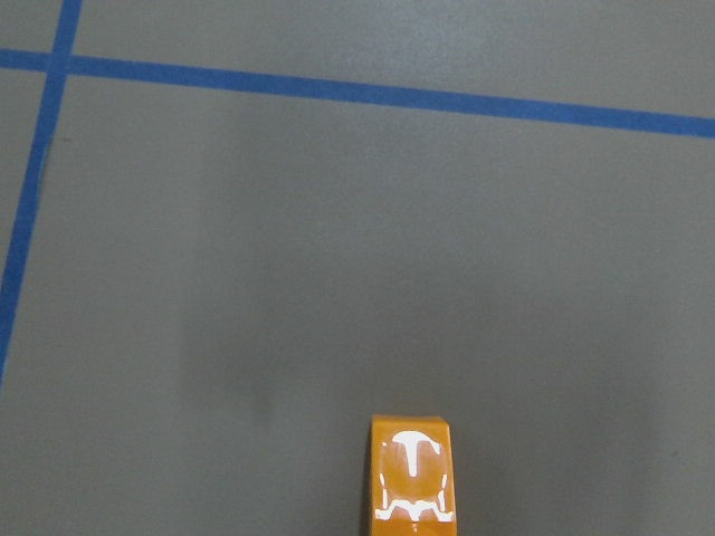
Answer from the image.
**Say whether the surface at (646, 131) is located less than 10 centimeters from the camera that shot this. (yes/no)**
No.

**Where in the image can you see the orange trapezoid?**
(415, 477)

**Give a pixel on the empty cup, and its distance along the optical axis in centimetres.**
I don't see an empty cup.

